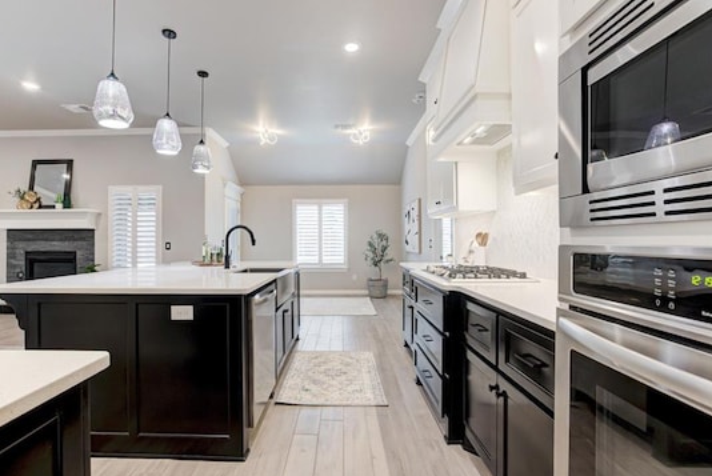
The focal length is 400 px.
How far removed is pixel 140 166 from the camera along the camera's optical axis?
6249 millimetres

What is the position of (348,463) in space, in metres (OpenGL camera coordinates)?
(-0.04, -1.20, -2.10)

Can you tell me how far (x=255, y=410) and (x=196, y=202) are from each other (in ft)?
15.4

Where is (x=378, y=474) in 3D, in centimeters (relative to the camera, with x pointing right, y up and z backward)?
(11, -120, -201)

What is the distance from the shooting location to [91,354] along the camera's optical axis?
0.86 meters

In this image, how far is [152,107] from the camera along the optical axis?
5.26 metres

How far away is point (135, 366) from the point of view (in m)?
2.06

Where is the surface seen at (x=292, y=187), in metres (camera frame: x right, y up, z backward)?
(-1.44, 1.13, -8.80)

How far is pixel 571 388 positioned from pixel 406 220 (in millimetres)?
7221

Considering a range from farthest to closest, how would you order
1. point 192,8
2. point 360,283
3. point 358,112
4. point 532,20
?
point 360,283, point 358,112, point 192,8, point 532,20

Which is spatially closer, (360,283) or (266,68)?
(266,68)

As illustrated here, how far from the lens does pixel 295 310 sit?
4455 millimetres

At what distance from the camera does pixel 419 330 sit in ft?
10.5

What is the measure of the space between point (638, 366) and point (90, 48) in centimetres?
482

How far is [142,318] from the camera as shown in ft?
6.79

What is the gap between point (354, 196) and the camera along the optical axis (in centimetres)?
891

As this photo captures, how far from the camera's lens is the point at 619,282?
85 cm

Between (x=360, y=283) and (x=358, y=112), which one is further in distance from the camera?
(x=360, y=283)

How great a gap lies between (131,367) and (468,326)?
1.82 meters

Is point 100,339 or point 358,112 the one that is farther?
point 358,112

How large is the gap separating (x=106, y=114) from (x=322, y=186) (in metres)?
6.38

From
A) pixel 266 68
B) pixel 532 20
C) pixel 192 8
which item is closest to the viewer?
pixel 532 20

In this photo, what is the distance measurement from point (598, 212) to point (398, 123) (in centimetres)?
560
